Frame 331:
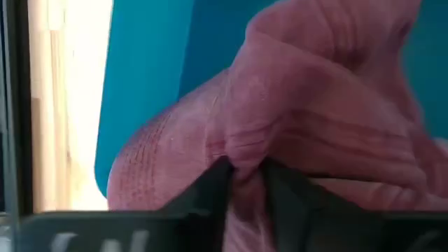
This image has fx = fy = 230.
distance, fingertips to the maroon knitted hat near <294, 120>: 32 mm.
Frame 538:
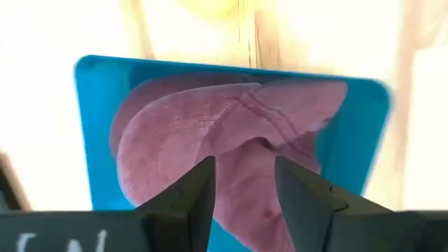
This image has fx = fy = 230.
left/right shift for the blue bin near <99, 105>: Left 138 mm.
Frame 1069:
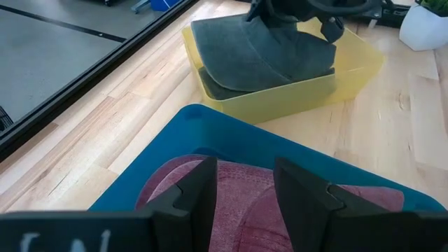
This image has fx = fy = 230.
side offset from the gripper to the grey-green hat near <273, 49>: Right 54 mm.
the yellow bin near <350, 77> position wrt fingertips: Right 161 mm, up 16 mm and forward 221 mm.
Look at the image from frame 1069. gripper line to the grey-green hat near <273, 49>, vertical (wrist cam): Up 52 mm.
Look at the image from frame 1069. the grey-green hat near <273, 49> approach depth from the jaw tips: 234 mm.
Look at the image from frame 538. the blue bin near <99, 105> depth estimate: 227 mm.
